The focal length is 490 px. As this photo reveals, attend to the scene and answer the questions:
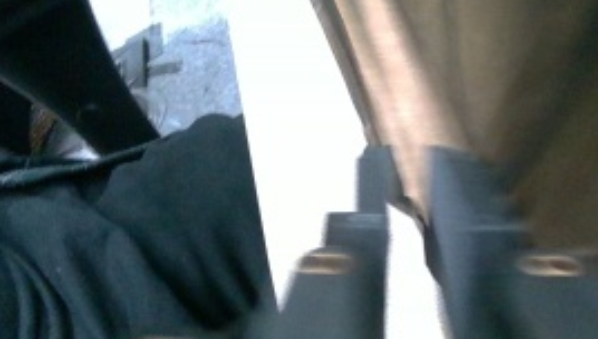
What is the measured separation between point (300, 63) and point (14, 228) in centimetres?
19.8

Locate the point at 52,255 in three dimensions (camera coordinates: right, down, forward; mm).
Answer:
(-128, 45, 274)

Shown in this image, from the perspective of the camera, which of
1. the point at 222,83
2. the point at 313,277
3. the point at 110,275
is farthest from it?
the point at 222,83

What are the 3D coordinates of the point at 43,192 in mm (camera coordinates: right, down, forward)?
(-152, 14, 312)

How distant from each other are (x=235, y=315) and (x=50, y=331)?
88 mm

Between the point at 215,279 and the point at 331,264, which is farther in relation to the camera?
the point at 215,279

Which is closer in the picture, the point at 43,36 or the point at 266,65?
the point at 266,65

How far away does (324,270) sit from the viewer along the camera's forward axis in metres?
0.070

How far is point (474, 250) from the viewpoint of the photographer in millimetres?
74

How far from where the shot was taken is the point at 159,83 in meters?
1.334

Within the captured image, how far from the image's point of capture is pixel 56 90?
43.2cm

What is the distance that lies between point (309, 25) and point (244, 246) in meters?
0.142

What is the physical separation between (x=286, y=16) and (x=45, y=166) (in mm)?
225

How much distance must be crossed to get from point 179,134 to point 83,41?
0.145 metres

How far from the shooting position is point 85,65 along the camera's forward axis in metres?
0.422

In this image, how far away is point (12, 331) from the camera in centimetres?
24.7

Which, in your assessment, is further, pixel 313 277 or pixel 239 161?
pixel 239 161

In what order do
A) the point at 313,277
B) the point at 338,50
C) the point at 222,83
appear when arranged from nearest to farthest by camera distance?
1. the point at 313,277
2. the point at 338,50
3. the point at 222,83

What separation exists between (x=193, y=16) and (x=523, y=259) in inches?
57.36

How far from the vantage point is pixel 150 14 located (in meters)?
1.501

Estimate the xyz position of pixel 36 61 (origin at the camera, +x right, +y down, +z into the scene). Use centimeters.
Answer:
(-20.3, -8.5, 40.2)

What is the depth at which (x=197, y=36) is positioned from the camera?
136.2 cm

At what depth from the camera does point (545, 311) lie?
0.059 meters
